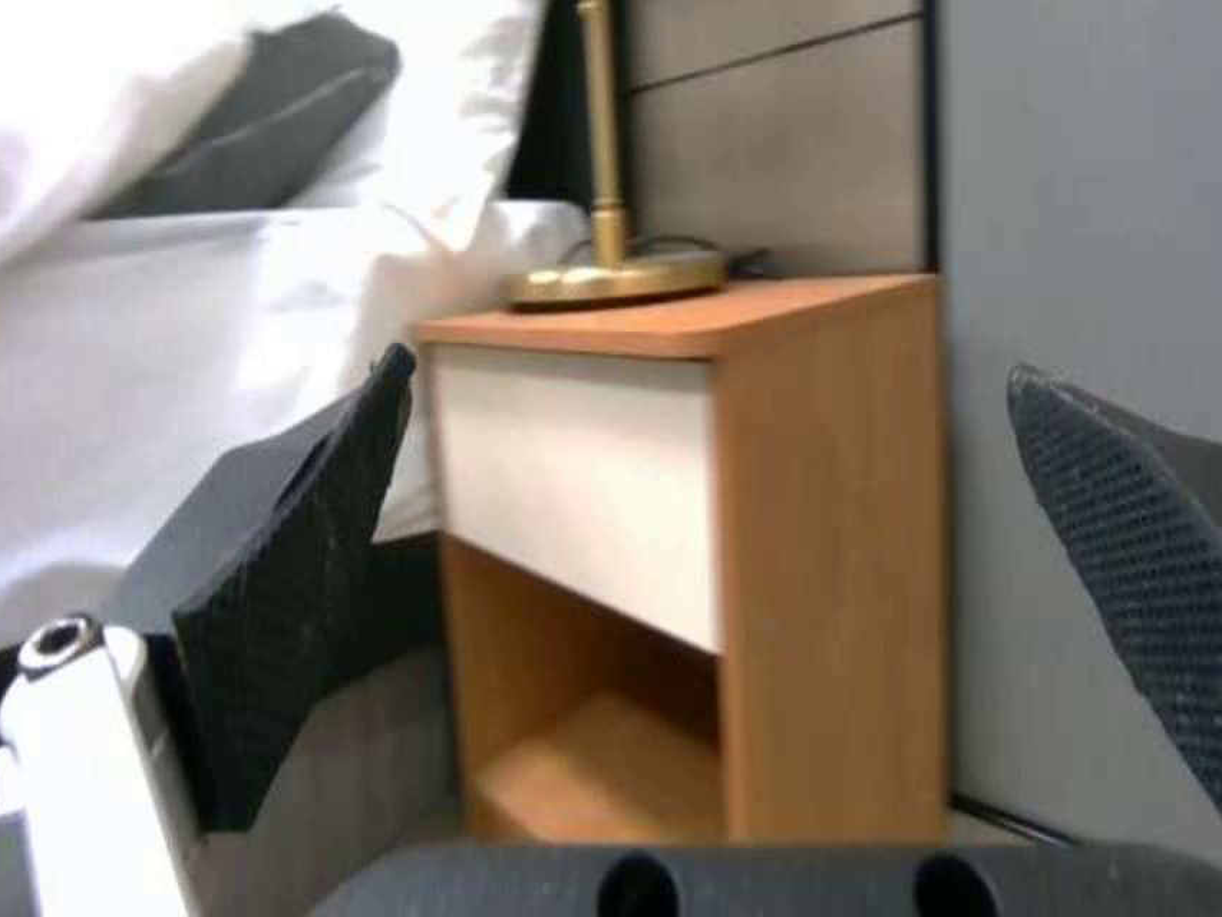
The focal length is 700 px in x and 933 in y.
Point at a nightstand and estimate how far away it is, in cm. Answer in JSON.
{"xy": [719, 517], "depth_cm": 44.8}
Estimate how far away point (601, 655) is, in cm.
85.5
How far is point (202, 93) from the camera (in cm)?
56.5
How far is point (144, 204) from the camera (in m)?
0.54
